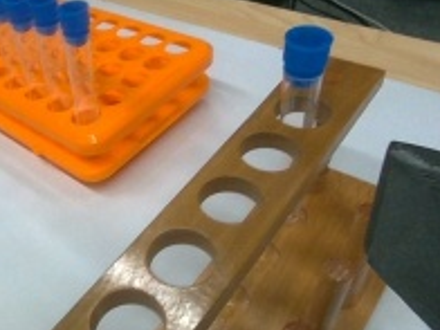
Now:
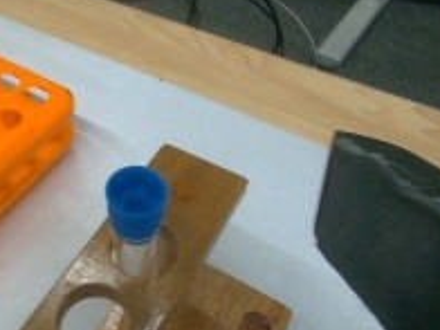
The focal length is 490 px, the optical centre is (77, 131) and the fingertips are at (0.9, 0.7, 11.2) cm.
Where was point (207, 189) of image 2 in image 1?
[350, 78]
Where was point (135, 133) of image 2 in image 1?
[262, 87]
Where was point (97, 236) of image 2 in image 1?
[261, 107]
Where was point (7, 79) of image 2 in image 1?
[150, 39]
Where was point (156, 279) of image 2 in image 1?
[314, 128]
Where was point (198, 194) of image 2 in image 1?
[343, 80]
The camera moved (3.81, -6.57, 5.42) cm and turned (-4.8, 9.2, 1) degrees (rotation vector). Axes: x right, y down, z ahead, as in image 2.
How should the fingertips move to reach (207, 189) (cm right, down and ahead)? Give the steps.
Match in image 1: (350, 78)
Lens distortion: small
With the camera's turn undone = (350, 78) rotated by (4.8, -9.2, -1) degrees = (256, 37)
Parallax in y = 37 - 189 = -152 px
Pixels from centre = 37 - 131 = -94 px
Depth = (focal length * move down - pixels from centre * move ahead) / parallax = (490 * (-6.57) - (-94) * 5.42) / (-152) = (-3219.3 - (-509.48)) / (-152) = -2709.82 / (-152) = 17.8 cm
Right of the camera = (x - centre x) * depth / focal length = (207 - 77) * 17.8 / 490 = 4.7 cm
Down from the camera = (y - centre y) * depth / focal length = (189 - 131) * 17.8 / 490 = 2.1 cm
Offset = (right, down, depth) - fingertips = (4.7, 2.1, 17.8) - (0.9, 0.7, 11.2) = (3.8, 1.4, 6.6) cm
Between the fingers? no
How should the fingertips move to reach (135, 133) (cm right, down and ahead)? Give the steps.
Match in image 1: (262, 87)
Lens distortion: small
With the camera's turn undone = (262, 87) rotated by (4.8, -9.2, -1) degrees = (177, 46)
Parallax in y = 46 - 133 = -87 px
Pixels from centre = 46 - 131 = -85 px
Depth = (focal length * move down - pixels from centre * move ahead) / parallax = (490 * (-6.57) - (-85) * 5.42) / (-87) = (-3219.3 - (-460.7)) / (-87) = -2758.6 / (-87) = 31.7 cm
Right of the camera = (x - centre x) * depth / focal length = (135 - 77) * 31.7 / 490 = 3.8 cm
Down from the camera = (y - centre y) * depth / focal length = (133 - 131) * 31.7 / 490 = 0.1 cm
Offset = (right, down, depth) - fingertips = (3.8, 0.1, 31.7) - (0.9, 0.7, 11.2) = (2.9, -0.6, 20.5) cm
Between the fingers? no
